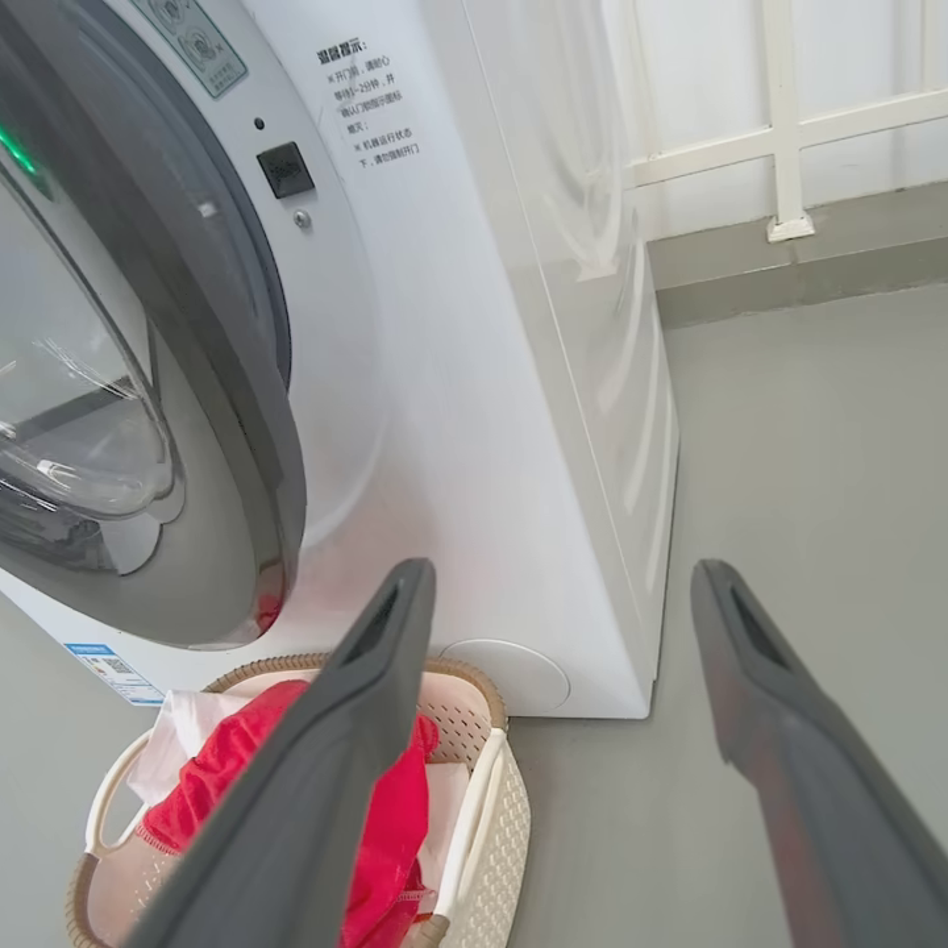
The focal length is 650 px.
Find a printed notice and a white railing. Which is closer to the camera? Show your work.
Printed notice: at (369, 100), depth ≈ 27.1 cm
White railing: at (890, 113), depth ≈ 104.3 cm
Compare the depths: 27.1 < 104.3
Closer: printed notice
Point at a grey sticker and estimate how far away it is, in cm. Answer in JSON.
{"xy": [206, 63], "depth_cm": 29.1}
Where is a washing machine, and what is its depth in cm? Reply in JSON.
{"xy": [177, 265], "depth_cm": 22.7}
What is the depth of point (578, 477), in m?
0.404
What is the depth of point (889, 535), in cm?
65.8
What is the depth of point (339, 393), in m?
0.399
